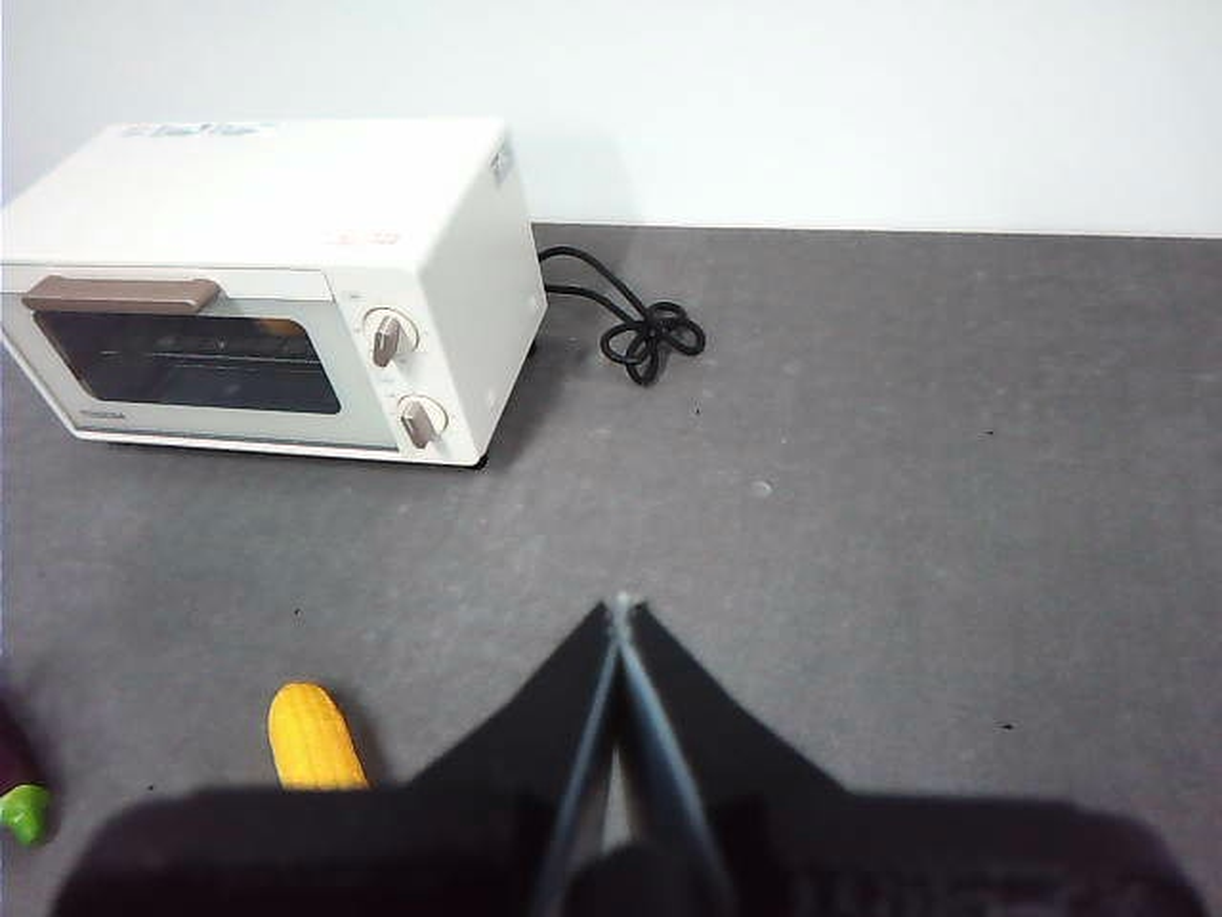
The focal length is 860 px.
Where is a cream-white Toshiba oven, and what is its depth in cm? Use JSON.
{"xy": [289, 287], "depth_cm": 56.5}
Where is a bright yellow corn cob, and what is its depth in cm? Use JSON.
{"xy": [316, 734], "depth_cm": 50.3}
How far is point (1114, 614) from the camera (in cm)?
54.9
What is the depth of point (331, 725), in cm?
51.2
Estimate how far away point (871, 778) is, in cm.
48.9
